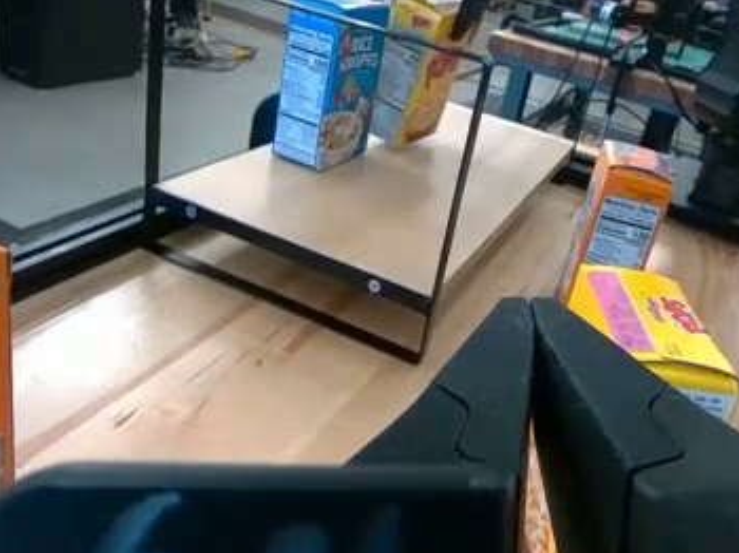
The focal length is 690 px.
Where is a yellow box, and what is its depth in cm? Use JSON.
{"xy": [630, 302], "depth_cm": 25.0}
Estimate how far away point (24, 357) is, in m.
0.326
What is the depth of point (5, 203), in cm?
211.3
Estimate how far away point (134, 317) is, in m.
0.374
